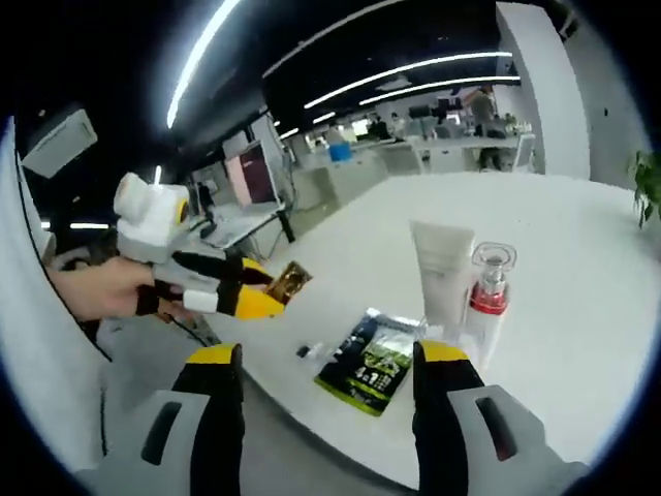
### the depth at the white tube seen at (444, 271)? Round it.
around 17 cm

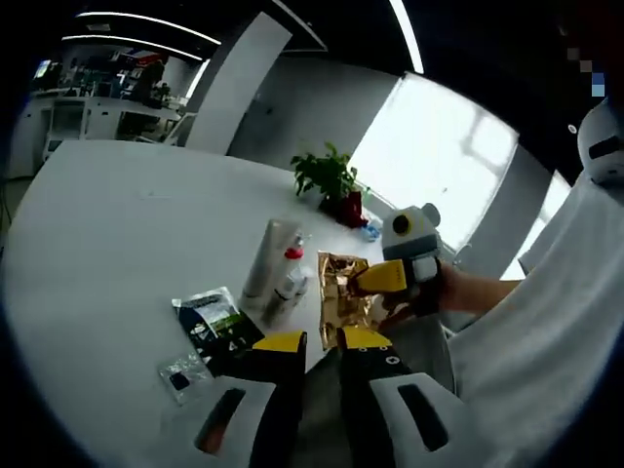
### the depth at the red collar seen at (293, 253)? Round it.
around 35 cm

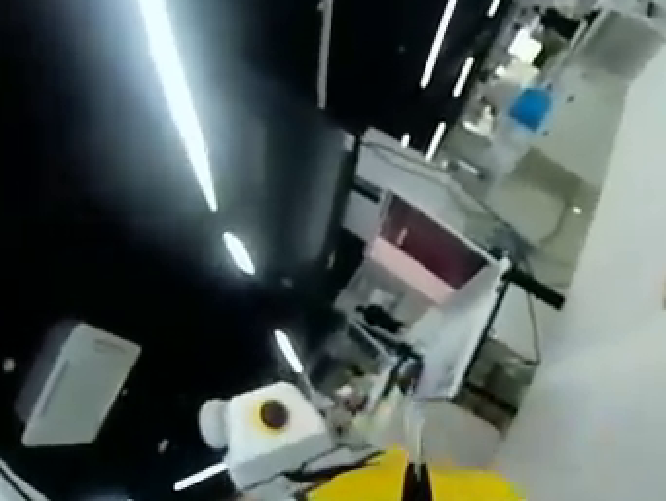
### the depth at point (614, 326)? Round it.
around 43 cm

